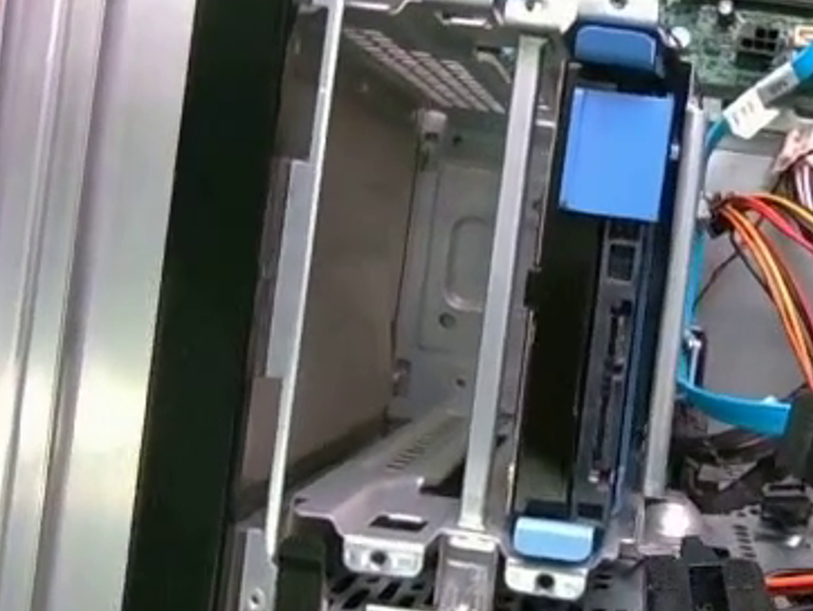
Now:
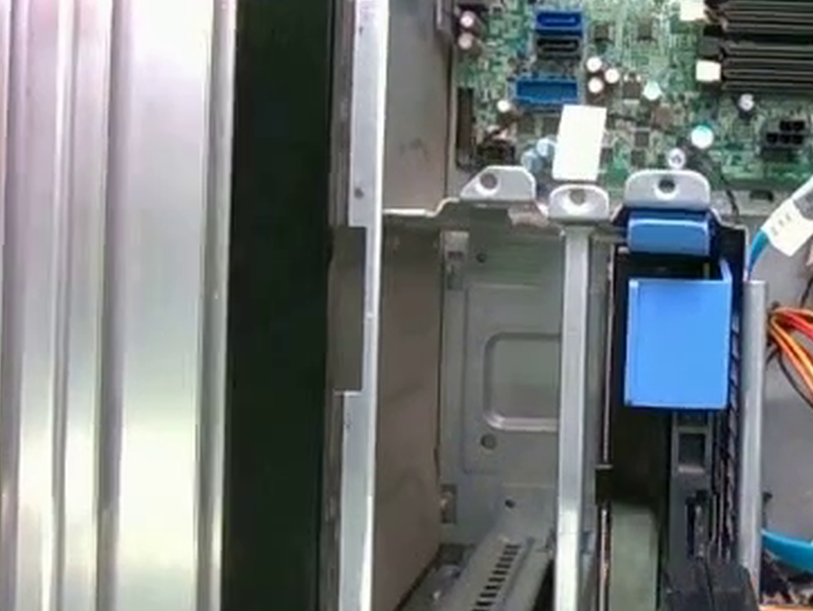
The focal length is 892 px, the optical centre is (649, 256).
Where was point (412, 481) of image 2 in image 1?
[364, 334]
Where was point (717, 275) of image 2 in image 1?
[661, 95]
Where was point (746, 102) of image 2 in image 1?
[725, 6]
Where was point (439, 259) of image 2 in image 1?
[415, 134]
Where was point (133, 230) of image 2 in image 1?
[122, 86]
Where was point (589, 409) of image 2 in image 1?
[526, 216]
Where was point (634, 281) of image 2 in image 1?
[579, 91]
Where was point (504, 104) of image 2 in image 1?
out of view
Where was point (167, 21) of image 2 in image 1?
out of view
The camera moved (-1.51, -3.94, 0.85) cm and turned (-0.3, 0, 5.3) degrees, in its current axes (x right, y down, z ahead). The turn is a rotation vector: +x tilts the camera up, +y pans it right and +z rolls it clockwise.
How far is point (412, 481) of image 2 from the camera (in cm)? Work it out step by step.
Same point in image 1: (364, 334)
Lens distortion: small
Without the rotation = (364, 334) rotated by (0.3, 0, -5.3) degrees = (372, 355)
Shift in y = 355 - 481 = -126 px
Pixels from centre = 355 - 256 = 99 px
Depth = (focal length * move down - pixels from centre * move ahead) / shift = (892 * (-3.94) - 99 * 0.85) / (-126) = (-3514.48 - 84.15) / (-126) = -3598.63 / (-126) = 28.6 cm
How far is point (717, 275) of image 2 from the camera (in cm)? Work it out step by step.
Same point in image 1: (661, 95)
Lens distortion: small
Without the rotation = (661, 95) rotated by (0.3, 0, -5.3) degrees = (646, 90)
Shift in y = 90 - 275 = -185 px
Pixels from centre = 90 - 256 = -166 px
Depth = (focal length * move down - pixels from centre * move ahead) / shift = (892 * (-3.94) - (-166) * 0.85) / (-185) = (-3514.48 - (-141.1)) / (-185) = -3373.38 / (-185) = 18.2 cm
